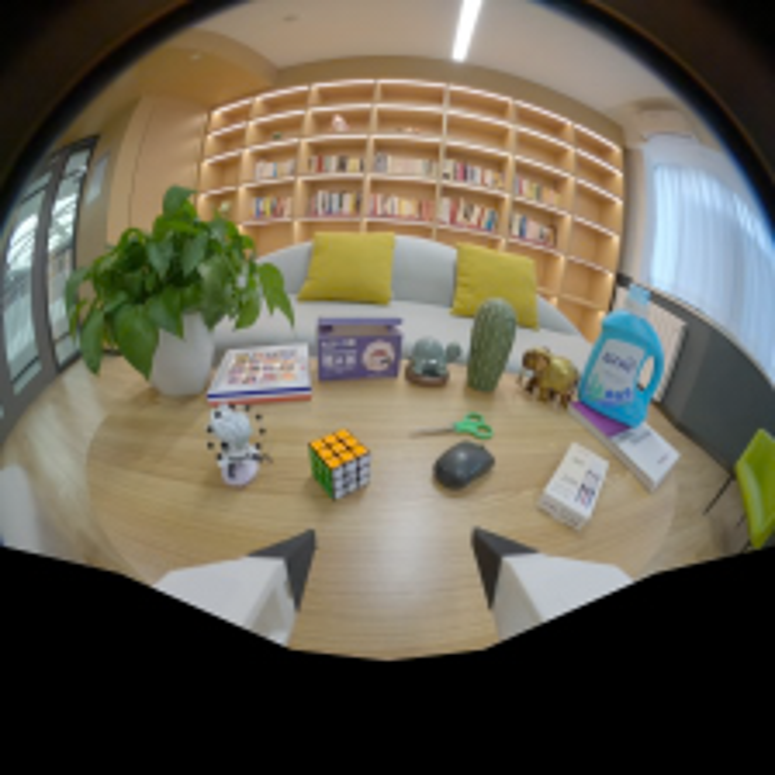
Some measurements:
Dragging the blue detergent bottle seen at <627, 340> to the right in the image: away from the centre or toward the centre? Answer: away from the centre
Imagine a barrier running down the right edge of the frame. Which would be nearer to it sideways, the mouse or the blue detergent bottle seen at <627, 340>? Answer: the blue detergent bottle
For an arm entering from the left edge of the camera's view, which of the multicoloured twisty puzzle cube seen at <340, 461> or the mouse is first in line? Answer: the multicoloured twisty puzzle cube
